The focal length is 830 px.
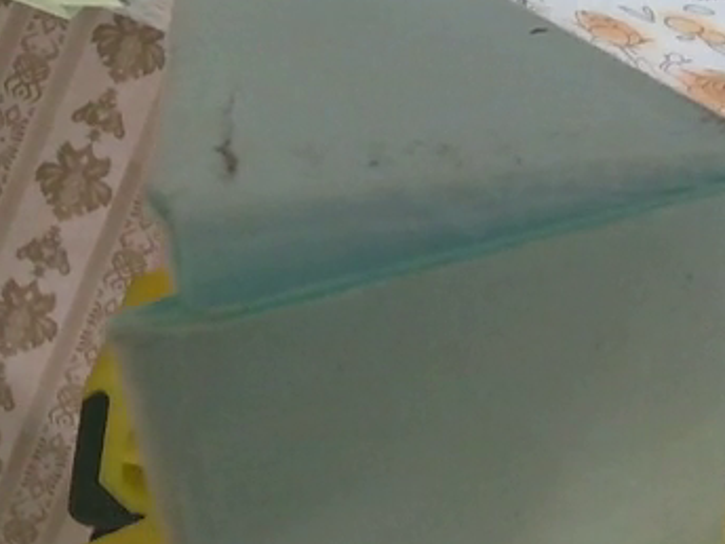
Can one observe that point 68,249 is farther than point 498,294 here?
Yes

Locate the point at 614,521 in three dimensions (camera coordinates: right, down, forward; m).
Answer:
(0.019, 0.019, 0.061)

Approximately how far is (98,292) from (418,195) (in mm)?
790

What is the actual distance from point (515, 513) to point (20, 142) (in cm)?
79.6

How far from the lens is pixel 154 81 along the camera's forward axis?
77.5 cm

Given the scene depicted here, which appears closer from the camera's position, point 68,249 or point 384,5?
point 384,5

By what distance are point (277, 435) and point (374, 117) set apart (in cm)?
2.5

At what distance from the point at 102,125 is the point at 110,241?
0.351ft

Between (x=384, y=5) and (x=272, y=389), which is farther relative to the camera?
(x=384, y=5)

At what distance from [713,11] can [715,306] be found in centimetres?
10.7

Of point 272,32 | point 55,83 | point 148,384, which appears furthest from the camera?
point 55,83

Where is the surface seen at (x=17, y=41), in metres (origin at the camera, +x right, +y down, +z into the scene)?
(-0.307, -0.208, 0.762)

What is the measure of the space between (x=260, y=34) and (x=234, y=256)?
0.142 feet

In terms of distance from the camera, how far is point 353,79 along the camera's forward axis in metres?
0.070

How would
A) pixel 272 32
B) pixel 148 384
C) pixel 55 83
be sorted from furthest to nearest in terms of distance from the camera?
pixel 55 83, pixel 272 32, pixel 148 384

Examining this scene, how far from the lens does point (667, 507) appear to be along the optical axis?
0.205 ft

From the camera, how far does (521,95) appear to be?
0.064 metres

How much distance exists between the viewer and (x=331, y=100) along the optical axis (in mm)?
66

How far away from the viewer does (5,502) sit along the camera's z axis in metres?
0.822

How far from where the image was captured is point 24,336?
0.801m

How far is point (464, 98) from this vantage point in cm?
6.4

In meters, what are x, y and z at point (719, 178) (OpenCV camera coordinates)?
(0.024, -0.006, 0.053)

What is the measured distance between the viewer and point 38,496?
0.824 metres
